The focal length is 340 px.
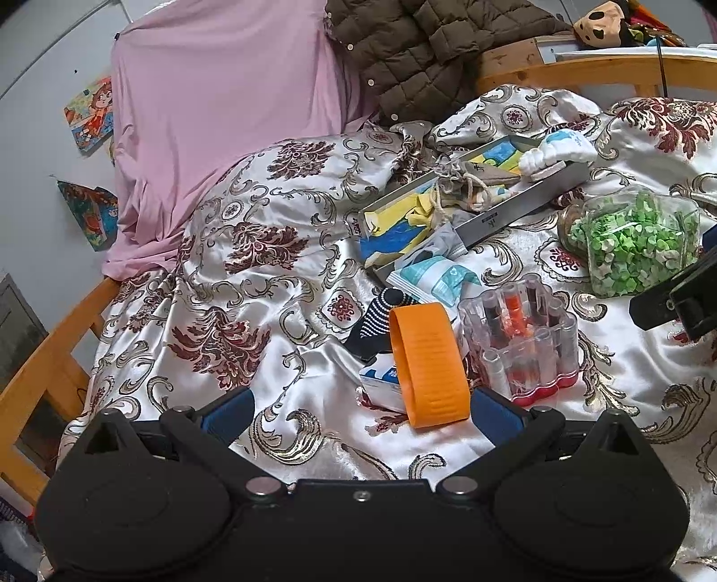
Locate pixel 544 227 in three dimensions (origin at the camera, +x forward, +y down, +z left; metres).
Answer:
(0.368, -0.102, -0.228)

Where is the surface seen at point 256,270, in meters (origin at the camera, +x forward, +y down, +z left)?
(0.569, -0.068, 0.187)

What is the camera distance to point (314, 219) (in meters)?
0.66

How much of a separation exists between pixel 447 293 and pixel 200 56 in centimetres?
118.8

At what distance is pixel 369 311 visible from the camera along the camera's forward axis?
0.36 m

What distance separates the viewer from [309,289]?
19.08 inches

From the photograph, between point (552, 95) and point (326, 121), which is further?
point (326, 121)

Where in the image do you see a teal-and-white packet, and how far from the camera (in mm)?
[435,278], 318 mm

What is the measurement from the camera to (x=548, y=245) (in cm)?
34.9

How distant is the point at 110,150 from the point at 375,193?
1.04 m

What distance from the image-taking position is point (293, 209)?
0.65m

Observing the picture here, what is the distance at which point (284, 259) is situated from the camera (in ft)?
2.11

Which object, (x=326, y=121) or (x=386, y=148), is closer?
(x=386, y=148)

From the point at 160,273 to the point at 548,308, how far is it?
856mm

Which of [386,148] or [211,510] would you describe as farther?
[386,148]

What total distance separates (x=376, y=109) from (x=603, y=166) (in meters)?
0.97

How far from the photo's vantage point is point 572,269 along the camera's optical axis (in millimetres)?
312

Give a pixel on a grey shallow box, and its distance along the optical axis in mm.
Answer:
[502,220], 414 mm

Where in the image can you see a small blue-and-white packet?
(381, 381)

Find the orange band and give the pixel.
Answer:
(426, 363)

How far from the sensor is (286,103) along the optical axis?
3.211ft

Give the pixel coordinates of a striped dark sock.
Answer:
(381, 314)

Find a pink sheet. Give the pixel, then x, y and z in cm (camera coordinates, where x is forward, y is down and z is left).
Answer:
(215, 117), at (90.1, -63.8, 48.5)
